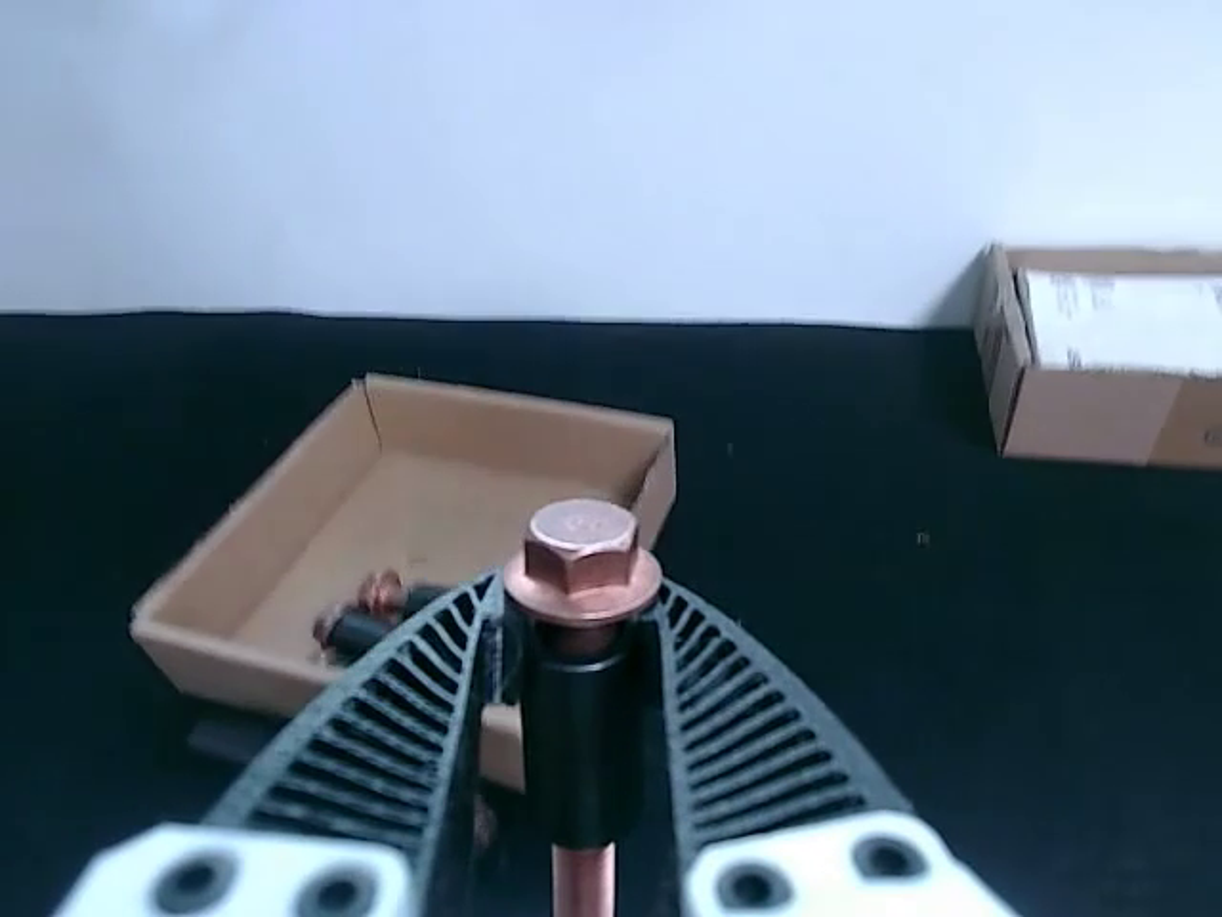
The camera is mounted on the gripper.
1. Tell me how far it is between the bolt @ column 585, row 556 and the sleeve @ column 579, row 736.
Just about 2.7 cm.
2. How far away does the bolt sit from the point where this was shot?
The bolt sits about 11.9 cm away.
